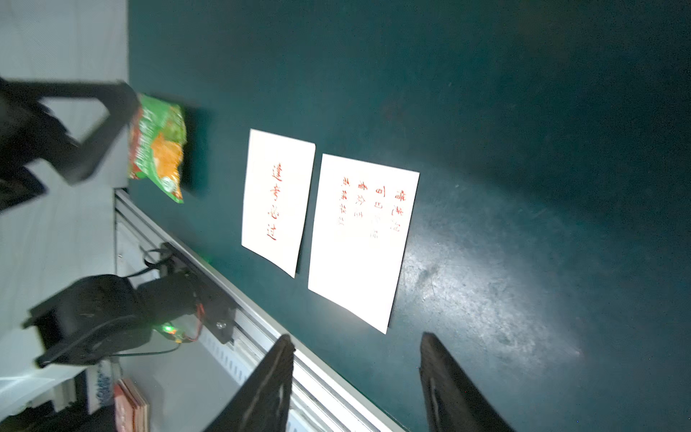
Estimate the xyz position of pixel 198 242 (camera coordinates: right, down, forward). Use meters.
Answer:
(-0.240, 0.044, 0.385)

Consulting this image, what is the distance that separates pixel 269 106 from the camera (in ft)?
0.919

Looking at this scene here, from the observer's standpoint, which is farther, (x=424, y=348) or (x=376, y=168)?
(x=376, y=168)

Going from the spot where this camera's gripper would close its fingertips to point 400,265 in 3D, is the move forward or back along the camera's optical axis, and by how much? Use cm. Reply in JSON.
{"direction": "forward", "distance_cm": 12.5}

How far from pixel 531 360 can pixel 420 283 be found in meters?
0.090

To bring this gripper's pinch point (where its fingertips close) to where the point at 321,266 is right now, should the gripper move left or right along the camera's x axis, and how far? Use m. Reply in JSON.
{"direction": "left", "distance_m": 0.031}

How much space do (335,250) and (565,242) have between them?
0.185 m

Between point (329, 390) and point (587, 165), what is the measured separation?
30.6 centimetres

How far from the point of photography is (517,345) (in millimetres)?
181

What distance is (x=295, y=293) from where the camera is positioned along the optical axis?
0.290 m

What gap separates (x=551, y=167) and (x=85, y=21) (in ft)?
2.171

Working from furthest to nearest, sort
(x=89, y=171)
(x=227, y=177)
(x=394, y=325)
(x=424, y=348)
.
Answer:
(x=227, y=177) → (x=394, y=325) → (x=89, y=171) → (x=424, y=348)

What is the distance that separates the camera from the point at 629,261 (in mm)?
148

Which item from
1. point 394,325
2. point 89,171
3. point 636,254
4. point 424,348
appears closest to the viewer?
point 424,348

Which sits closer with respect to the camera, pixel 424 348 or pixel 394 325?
pixel 424 348

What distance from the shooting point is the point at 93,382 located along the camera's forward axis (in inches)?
25.53

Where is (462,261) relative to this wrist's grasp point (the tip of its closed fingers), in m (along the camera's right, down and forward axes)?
(0.090, -0.014, 0.099)

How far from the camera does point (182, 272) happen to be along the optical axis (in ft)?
1.241

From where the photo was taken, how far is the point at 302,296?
0.285 metres

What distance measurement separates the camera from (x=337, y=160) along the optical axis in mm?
242

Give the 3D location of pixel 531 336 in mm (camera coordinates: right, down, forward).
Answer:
(132, 84, 176)

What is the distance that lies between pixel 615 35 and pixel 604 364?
191mm

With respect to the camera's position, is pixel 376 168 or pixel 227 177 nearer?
pixel 376 168

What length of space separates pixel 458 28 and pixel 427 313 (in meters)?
0.213

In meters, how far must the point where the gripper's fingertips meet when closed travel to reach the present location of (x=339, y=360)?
0.200

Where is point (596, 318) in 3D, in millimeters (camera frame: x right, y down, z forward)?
(161, 64, 158)

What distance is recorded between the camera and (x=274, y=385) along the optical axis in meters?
0.074
